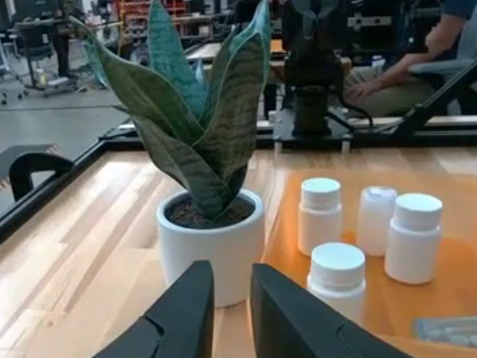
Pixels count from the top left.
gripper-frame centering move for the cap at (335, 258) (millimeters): 83 to the right; 76 down
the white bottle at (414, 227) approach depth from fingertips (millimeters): 231
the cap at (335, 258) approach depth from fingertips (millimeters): 171
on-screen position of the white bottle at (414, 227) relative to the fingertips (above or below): above
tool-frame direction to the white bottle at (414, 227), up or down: down
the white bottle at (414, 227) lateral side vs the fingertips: right
